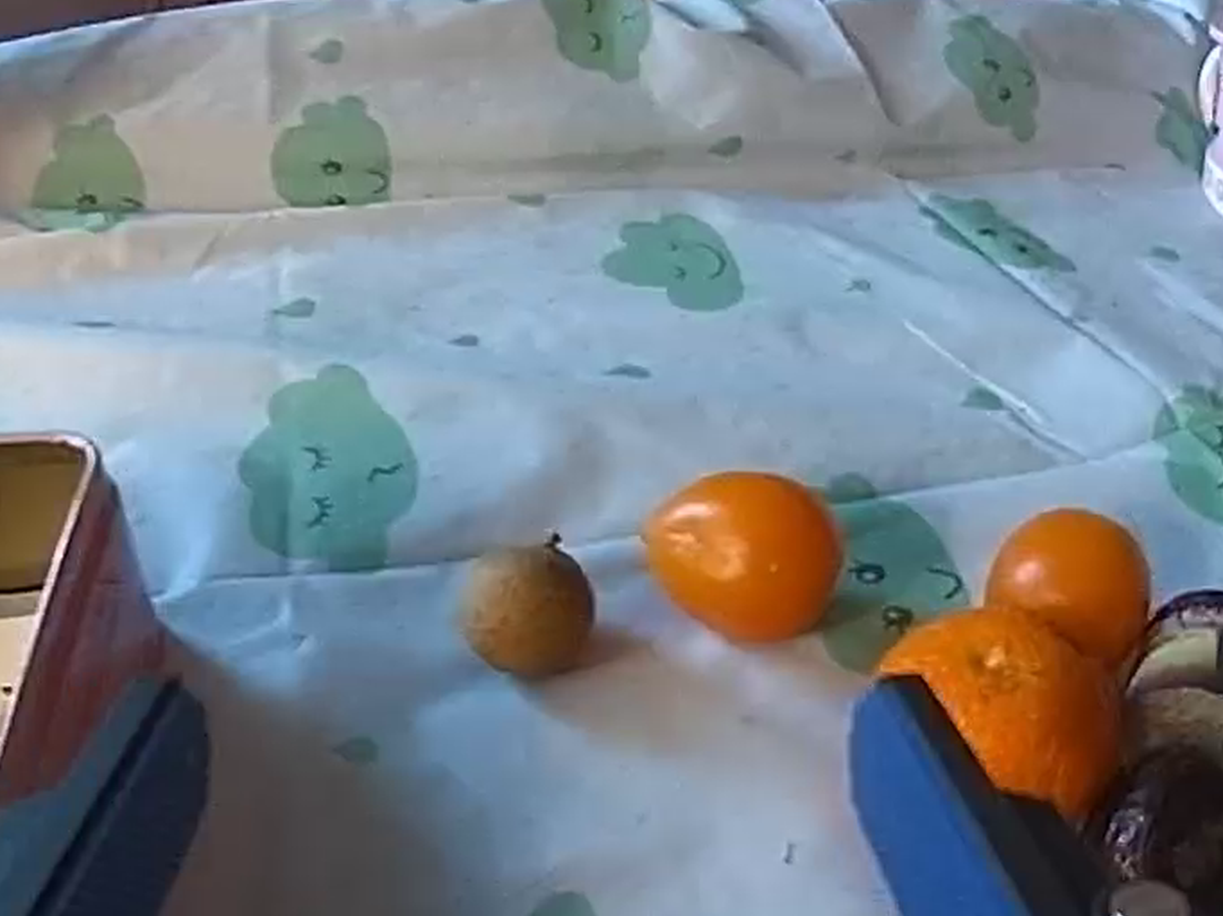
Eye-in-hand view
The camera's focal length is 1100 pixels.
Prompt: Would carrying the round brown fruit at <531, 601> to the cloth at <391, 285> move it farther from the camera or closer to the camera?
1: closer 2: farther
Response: 2: farther

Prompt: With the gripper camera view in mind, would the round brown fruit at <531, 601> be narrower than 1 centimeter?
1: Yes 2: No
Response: 2: No

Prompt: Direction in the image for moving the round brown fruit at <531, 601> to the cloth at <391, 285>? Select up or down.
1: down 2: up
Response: 2: up

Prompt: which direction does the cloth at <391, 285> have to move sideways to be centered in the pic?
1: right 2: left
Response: 1: right

